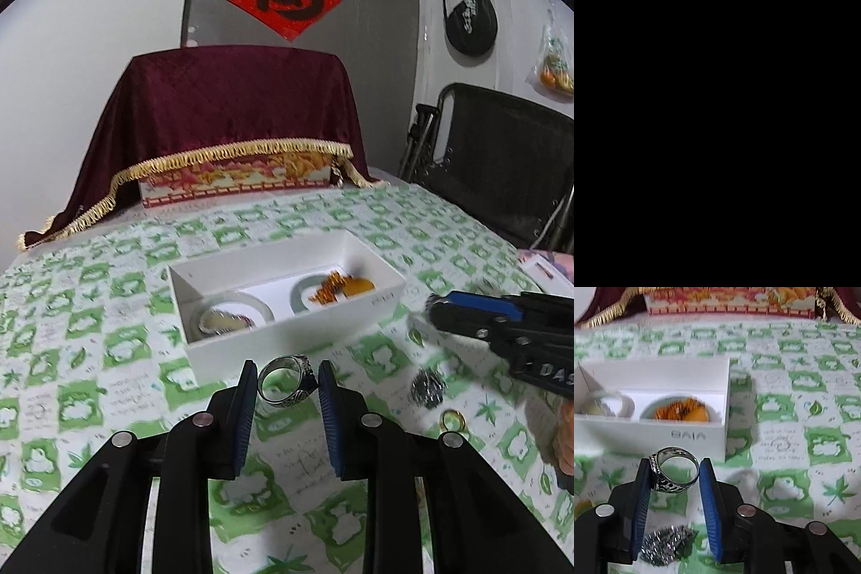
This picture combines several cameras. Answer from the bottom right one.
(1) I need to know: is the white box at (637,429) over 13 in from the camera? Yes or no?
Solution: no
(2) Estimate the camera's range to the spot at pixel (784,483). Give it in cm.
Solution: 18.0 cm
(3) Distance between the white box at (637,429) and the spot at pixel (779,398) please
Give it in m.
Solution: 0.151 m
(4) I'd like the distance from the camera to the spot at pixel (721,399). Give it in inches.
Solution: 10.0 in
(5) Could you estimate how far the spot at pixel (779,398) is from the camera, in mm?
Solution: 249 mm
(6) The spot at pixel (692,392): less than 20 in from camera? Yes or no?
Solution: yes
